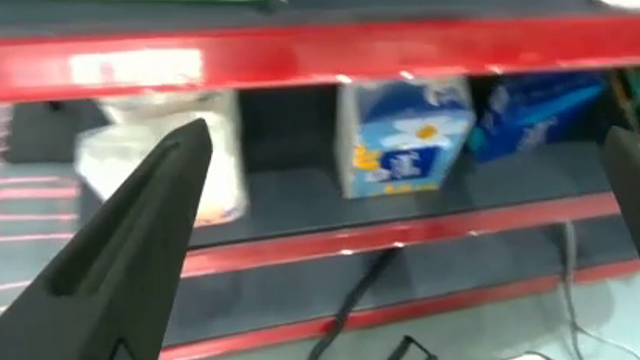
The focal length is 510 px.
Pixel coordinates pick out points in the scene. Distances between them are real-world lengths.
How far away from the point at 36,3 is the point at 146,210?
0.288m

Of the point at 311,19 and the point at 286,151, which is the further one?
the point at 286,151

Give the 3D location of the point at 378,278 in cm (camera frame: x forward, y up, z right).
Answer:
(108.6, -20.8, 12.5)

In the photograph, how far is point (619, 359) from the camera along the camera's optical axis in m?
1.090

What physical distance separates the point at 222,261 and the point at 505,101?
43.2cm

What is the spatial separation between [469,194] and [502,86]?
0.175 meters

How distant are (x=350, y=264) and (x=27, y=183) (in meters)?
0.728

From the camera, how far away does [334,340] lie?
104.5cm

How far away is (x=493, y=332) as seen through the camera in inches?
43.33

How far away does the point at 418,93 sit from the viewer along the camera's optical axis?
1.857 feet

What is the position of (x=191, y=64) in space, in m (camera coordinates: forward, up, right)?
(0.333, 0.073, -0.080)

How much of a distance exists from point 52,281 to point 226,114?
1.790ft

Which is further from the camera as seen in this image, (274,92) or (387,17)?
(274,92)

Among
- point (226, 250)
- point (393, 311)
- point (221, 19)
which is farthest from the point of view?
point (393, 311)

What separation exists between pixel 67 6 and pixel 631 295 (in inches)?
49.38

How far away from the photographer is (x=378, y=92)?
565 millimetres

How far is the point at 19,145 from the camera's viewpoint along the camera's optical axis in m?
1.223

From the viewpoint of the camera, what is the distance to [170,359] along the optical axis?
101.5 centimetres

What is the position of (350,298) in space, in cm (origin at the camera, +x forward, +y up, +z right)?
(106.0, -24.3, 6.4)

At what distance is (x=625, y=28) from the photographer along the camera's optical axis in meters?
0.354

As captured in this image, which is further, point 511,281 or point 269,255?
point 511,281

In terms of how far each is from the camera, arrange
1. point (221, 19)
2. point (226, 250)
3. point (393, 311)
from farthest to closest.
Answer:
point (393, 311) > point (226, 250) > point (221, 19)

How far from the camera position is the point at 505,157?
2.537 feet
